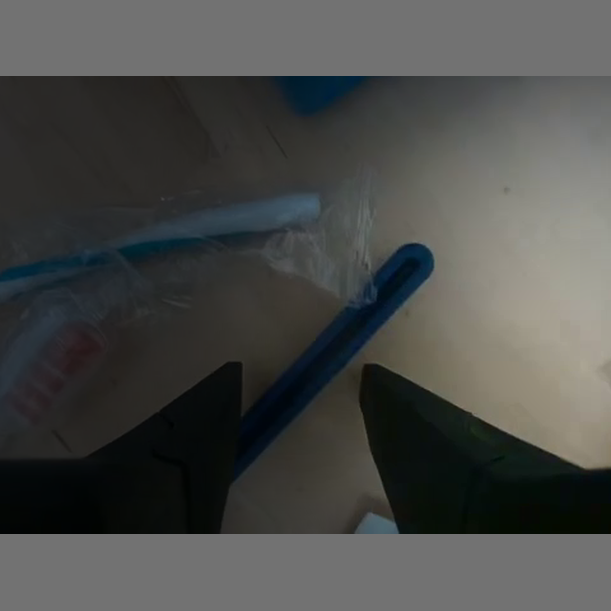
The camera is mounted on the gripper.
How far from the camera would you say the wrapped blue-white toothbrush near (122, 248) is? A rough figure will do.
approx. 106 mm
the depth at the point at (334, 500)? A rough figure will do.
approx. 110 mm
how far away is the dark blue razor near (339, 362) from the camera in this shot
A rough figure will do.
approx. 107 mm
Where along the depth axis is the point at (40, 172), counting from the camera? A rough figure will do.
approx. 109 mm
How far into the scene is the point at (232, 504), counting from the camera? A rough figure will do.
approx. 111 mm
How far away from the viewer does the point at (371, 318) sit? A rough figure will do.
approx. 105 mm
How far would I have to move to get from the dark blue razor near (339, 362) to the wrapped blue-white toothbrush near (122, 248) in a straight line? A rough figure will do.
approx. 64 mm
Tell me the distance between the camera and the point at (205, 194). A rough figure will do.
approx. 108 mm
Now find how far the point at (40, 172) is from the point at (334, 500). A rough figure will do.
approx. 121 mm
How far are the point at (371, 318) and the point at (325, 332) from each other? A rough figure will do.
approx. 12 mm
